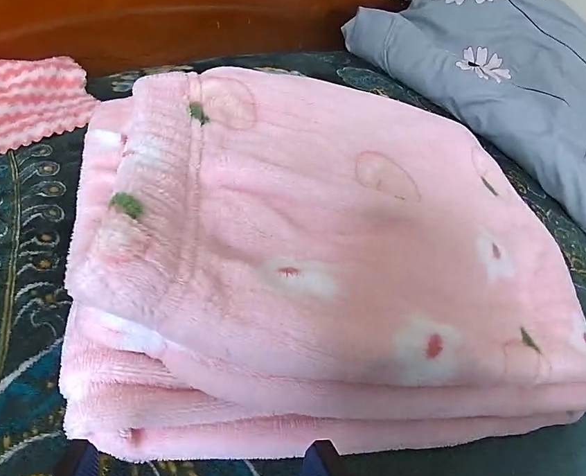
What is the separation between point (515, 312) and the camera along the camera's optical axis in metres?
0.19

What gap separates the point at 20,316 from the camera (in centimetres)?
16.3

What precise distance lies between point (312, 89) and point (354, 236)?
0.371 ft

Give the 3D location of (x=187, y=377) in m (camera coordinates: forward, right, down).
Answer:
(0.130, -0.034, 0.045)

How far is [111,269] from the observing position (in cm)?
11.0

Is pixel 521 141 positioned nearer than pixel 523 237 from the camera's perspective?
No

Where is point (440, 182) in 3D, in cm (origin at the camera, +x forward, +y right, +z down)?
(23.4, 8.5, -3.5)

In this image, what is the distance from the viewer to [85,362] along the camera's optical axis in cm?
12.8

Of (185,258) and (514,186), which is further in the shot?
(514,186)

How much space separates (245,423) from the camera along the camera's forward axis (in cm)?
14.8

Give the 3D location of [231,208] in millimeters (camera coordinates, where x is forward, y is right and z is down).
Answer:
(149, -21, -11)

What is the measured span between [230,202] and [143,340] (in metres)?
0.06

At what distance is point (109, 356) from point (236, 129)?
0.360ft

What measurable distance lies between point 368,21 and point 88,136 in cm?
60.1

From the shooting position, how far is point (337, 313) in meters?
0.14

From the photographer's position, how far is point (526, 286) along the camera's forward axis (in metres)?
0.21

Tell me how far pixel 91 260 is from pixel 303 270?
0.227 ft

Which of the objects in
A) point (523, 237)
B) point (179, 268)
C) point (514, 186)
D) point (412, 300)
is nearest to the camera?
point (179, 268)

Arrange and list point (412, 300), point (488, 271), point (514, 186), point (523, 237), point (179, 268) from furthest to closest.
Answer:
1. point (514, 186)
2. point (523, 237)
3. point (488, 271)
4. point (412, 300)
5. point (179, 268)

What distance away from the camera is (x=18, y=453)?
119 mm

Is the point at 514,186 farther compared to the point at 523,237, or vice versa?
the point at 514,186

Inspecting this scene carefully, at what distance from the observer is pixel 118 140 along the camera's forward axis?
0.17 meters

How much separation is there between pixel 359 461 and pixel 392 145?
0.544 ft
